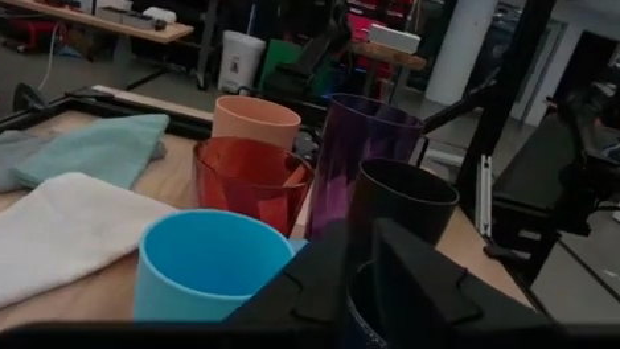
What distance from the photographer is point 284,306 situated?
0.06 meters

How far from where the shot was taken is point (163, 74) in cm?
460.5

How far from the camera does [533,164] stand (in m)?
1.24

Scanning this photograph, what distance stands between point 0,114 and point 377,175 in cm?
302.5

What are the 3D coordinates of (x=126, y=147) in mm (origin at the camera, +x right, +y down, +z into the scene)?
(-258, -38, 611)

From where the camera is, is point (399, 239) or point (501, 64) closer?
point (399, 239)

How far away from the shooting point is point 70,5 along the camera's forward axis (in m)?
2.23

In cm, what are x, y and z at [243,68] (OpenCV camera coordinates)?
(-71.2, -115.3, 464.5)

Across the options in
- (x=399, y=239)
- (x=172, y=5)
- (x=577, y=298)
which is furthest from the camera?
(x=172, y=5)

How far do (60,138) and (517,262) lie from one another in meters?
0.68

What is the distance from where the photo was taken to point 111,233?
1.394 ft

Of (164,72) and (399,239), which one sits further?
(164,72)

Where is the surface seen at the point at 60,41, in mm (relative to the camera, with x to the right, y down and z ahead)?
(-2397, -1277, 4151)

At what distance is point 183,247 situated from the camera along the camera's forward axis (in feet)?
0.90

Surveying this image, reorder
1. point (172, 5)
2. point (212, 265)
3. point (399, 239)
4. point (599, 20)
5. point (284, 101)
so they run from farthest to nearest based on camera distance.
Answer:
point (599, 20) → point (172, 5) → point (284, 101) → point (212, 265) → point (399, 239)

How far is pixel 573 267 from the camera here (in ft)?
9.62

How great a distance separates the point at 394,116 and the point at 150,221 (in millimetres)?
273

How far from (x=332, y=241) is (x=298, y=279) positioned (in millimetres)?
20

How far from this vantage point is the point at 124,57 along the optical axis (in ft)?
8.09

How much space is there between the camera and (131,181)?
559 mm

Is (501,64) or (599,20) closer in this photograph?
(501,64)

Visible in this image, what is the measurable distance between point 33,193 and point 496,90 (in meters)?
0.70

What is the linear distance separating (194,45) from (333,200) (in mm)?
4600
